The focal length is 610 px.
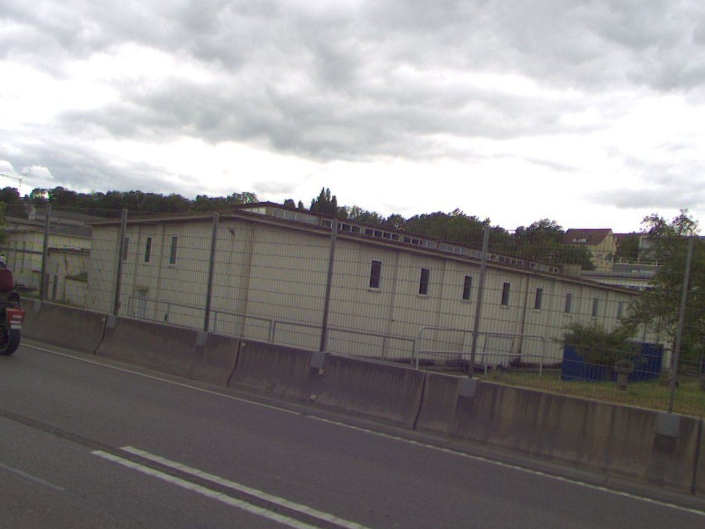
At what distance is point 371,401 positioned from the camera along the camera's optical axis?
912cm

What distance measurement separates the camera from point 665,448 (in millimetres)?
7223

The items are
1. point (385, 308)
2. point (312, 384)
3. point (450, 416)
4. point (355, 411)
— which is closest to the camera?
point (450, 416)

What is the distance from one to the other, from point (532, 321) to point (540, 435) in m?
34.3

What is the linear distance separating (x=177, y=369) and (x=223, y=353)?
1.00 m

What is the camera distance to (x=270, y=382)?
10.1 meters

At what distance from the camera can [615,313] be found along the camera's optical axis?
4753cm

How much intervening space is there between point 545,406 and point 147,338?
24.7ft

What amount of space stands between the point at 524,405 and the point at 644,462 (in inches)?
61.4

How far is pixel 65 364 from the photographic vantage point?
10465 millimetres

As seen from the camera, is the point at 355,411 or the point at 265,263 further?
the point at 265,263

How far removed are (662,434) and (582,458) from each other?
3.18 feet

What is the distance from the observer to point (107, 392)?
8.43 m

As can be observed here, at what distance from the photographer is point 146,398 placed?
8.37 m

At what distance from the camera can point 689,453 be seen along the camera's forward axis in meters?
7.13

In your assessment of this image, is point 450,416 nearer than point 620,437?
No

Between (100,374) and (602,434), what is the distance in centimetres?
768

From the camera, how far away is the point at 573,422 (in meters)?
7.76

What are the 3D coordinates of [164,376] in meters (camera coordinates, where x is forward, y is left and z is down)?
(10.69, 3.35, 1.92)

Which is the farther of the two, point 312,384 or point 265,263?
point 265,263

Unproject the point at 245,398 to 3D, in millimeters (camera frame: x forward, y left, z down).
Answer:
(9452, 1678, 2040)

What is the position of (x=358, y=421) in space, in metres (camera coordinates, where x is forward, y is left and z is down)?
(8.84, -0.09, 2.22)

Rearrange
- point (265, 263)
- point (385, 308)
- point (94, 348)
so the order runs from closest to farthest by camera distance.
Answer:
point (94, 348)
point (265, 263)
point (385, 308)
